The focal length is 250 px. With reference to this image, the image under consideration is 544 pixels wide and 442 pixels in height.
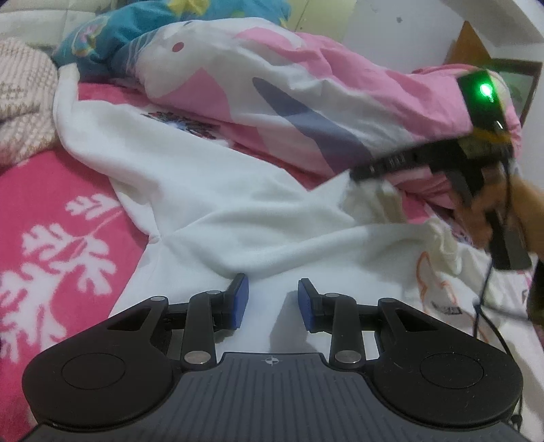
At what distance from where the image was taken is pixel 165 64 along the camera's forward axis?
317 millimetres

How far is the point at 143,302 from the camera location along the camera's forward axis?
0.279 feet

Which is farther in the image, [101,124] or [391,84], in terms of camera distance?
[391,84]

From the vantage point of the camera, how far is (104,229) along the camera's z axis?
0.139 meters

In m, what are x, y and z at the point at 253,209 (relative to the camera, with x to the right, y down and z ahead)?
(-0.013, -0.010, 0.168)

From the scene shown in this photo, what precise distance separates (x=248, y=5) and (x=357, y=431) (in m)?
0.739

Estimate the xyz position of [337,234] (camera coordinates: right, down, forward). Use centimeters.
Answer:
(4.8, 0.8, 18.5)

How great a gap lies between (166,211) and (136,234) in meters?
0.025

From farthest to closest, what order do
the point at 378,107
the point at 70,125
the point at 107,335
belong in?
the point at 378,107, the point at 70,125, the point at 107,335

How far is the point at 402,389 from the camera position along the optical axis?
45mm

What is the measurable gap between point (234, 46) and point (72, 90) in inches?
9.25

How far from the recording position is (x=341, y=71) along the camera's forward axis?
0.997 ft

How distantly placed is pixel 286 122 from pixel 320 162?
0.069m

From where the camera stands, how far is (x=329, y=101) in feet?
0.981

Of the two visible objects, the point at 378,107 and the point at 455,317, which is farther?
the point at 378,107

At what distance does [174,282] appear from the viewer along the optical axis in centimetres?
12.1

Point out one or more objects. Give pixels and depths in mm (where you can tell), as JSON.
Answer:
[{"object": "white garment", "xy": [221, 203], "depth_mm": 168}, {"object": "blue quilt", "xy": [135, 27], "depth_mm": 359}, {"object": "pink bedsheet", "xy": [51, 203]}]

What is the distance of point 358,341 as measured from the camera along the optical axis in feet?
0.222
